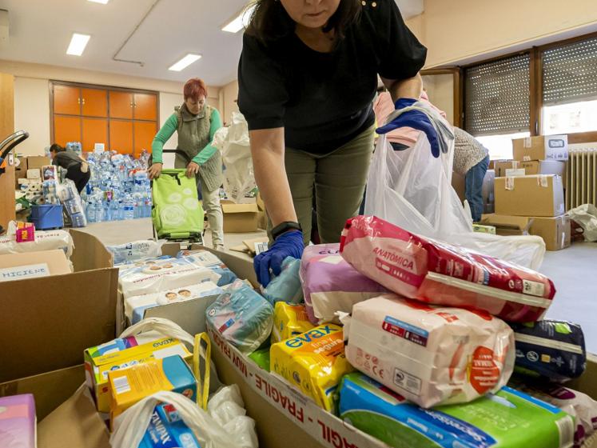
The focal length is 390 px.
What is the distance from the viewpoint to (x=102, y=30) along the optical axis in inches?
212

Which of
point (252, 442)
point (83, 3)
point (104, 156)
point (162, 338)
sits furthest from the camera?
point (104, 156)

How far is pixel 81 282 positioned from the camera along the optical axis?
0.70 meters

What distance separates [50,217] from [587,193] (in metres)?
5.94

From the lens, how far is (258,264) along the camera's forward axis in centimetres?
94

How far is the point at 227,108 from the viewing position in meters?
9.05

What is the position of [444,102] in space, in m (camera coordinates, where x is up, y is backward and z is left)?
(1.70, -5.67, -1.95)

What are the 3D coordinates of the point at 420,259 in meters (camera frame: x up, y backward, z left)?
(-0.05, -0.57, -0.16)

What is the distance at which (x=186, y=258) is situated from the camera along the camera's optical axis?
1276mm

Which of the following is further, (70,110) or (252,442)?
(70,110)

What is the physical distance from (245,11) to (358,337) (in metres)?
0.95

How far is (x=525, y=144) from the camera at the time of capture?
14.7 ft

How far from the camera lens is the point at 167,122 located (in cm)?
273

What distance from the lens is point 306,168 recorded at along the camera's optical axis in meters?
1.34

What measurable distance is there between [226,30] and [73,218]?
3.59 meters

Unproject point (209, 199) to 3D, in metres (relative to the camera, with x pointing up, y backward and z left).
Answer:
(0.18, -2.82, 0.67)

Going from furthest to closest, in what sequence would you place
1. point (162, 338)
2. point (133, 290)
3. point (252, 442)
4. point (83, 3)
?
point (83, 3), point (133, 290), point (162, 338), point (252, 442)

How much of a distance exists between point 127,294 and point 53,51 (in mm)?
7257

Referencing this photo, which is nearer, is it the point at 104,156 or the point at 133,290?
the point at 133,290

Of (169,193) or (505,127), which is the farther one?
(505,127)

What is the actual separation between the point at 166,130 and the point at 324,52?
6.38 feet

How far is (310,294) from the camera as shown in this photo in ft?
2.28

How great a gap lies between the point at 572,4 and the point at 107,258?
5055 mm
